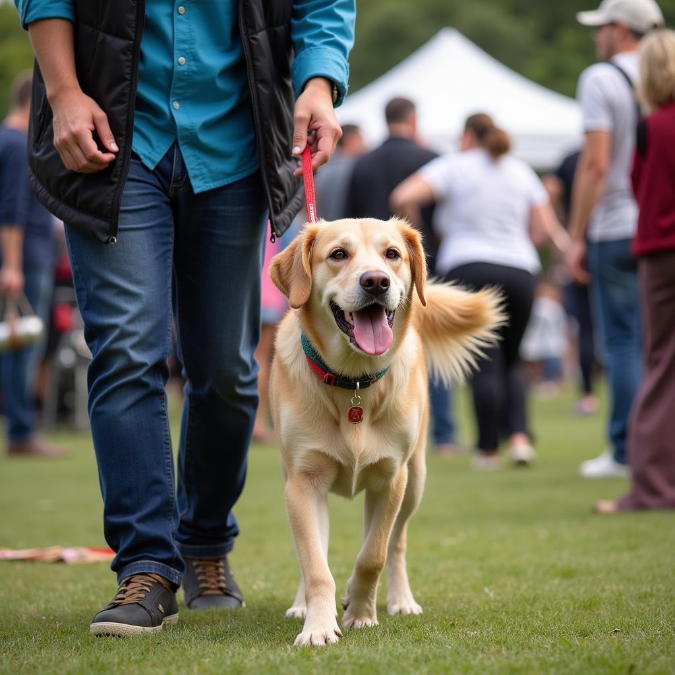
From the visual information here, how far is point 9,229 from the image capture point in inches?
335

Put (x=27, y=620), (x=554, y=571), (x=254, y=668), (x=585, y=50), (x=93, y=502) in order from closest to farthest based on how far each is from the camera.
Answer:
(x=254, y=668) → (x=27, y=620) → (x=554, y=571) → (x=93, y=502) → (x=585, y=50)

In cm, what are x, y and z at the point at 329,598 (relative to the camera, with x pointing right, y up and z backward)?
(-2, -77, -303)

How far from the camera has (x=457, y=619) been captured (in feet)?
10.6

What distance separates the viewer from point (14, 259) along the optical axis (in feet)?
27.9

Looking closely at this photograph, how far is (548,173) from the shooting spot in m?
16.0

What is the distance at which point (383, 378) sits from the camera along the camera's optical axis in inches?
131

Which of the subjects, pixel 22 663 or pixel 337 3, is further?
pixel 337 3

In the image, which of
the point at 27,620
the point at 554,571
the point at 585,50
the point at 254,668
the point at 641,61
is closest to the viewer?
the point at 254,668

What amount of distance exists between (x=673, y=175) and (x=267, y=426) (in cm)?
737

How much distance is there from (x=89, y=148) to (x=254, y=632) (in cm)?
156

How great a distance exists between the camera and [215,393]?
346 cm

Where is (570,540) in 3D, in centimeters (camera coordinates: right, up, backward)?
(109, -95, -480)

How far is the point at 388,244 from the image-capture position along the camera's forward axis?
11.3ft

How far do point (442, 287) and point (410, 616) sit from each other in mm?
1493

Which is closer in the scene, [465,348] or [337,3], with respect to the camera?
[337,3]

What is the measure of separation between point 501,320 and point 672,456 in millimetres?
1545

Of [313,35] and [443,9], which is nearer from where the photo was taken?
[313,35]

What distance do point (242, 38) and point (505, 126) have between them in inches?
498

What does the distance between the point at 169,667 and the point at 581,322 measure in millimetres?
10246

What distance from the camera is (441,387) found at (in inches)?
352

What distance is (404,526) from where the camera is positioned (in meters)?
3.73

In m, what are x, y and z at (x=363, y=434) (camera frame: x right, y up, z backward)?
(0.08, -0.31, -3.25)
